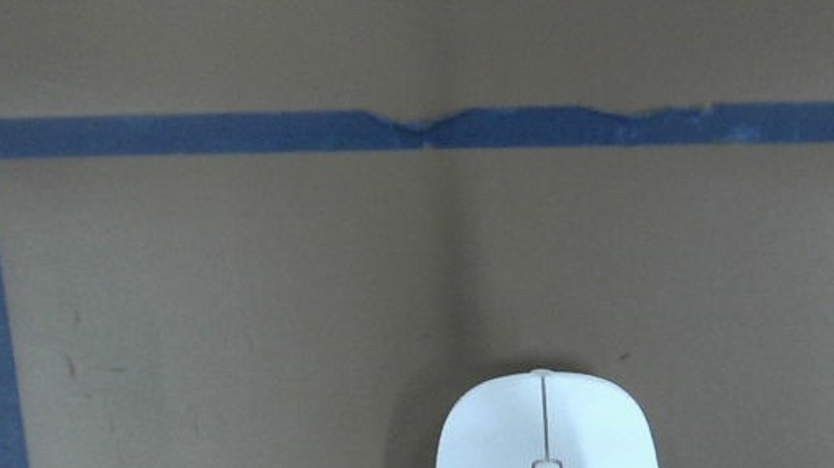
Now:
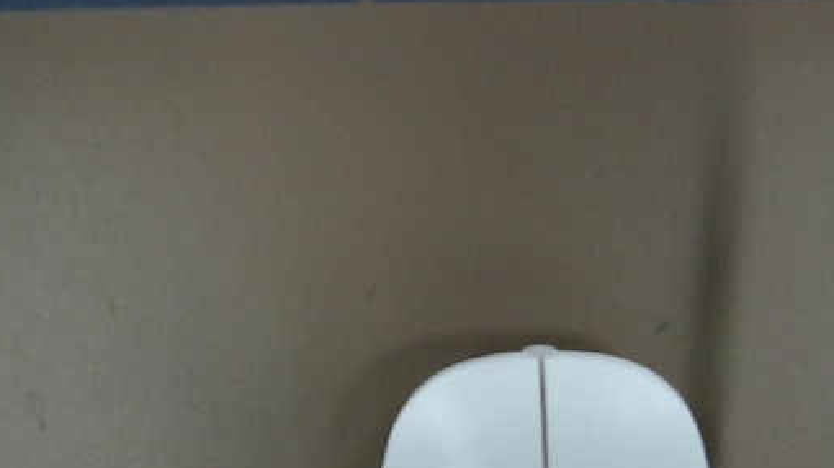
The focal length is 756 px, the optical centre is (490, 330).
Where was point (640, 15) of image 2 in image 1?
[603, 156]
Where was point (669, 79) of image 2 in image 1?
[623, 195]
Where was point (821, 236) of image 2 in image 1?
[728, 295]
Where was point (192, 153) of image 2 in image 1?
[311, 244]
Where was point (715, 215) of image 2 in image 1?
[656, 282]
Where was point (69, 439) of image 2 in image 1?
[215, 439]
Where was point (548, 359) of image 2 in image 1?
[547, 377]
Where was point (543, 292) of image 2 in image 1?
[543, 334]
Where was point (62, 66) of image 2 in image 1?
[228, 189]
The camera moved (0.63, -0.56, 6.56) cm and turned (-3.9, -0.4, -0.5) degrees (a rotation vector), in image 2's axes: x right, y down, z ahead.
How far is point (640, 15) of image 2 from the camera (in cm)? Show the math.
Same point in image 1: (603, 156)
Lens distortion: small
Without the rotation = (603, 156) rotated by (3.9, 0.4, 0.5) degrees = (612, 102)
Disparity in y = 102 - 15 = 87 px
Pixels from centre = 102 - 330 = -228 px
Depth = (focal length * move down - pixels from centre * move ahead) / disparity = (756 * (-0.56) - (-228) * 6.56) / 87 = (-423.36 - (-1495.68)) / 87 = 1072.32 / 87 = 12.3 cm
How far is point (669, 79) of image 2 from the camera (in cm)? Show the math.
Same point in image 1: (623, 195)
Lens distortion: small
Without the rotation = (623, 195) rotated by (3.9, 0.4, 0.5) degrees = (632, 142)
Disparity in y = 142 - 79 = 63 px
Pixels from centre = 142 - 330 = -188 px
Depth = (focal length * move down - pixels from centre * move ahead) / disparity = (756 * (-0.56) - (-188) * 6.56) / 63 = (-423.36 - (-1233.28)) / 63 = 809.92 / 63 = 12.9 cm
